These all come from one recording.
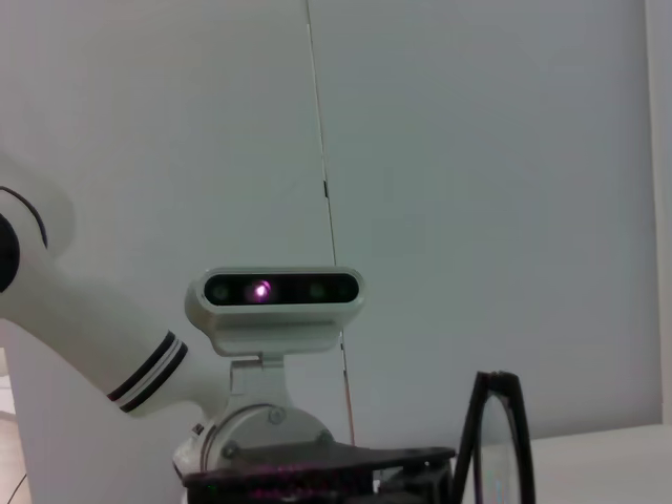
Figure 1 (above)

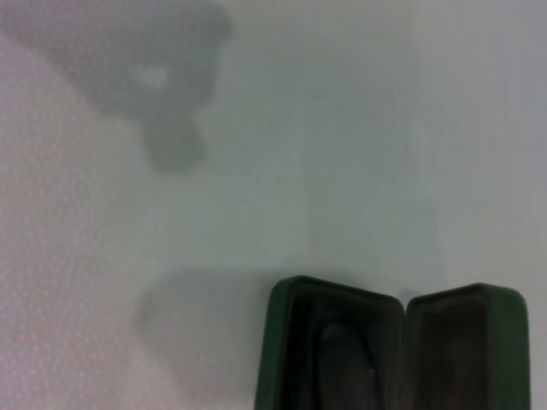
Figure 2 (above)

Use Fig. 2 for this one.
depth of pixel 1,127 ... 6 in
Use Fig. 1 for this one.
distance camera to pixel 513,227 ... 31 in
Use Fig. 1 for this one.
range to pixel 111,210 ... 29 in
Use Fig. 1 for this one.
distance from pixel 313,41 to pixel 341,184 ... 7 in
